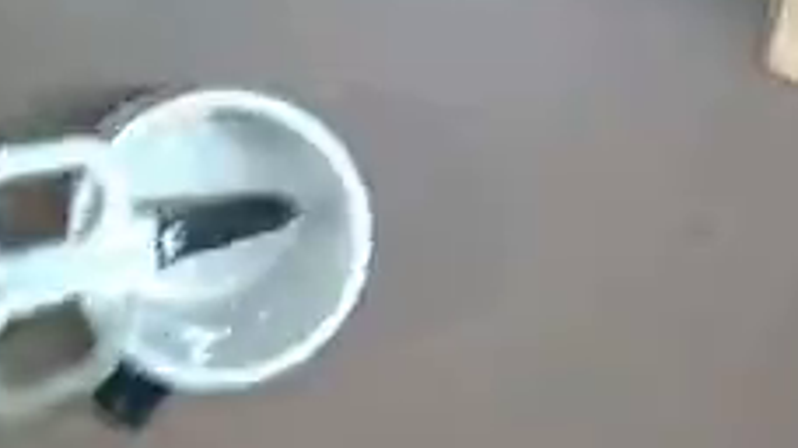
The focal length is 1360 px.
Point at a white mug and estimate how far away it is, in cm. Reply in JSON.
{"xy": [236, 316], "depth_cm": 48.6}
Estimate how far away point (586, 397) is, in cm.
58.9
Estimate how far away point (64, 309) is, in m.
0.50
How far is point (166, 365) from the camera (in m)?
0.44
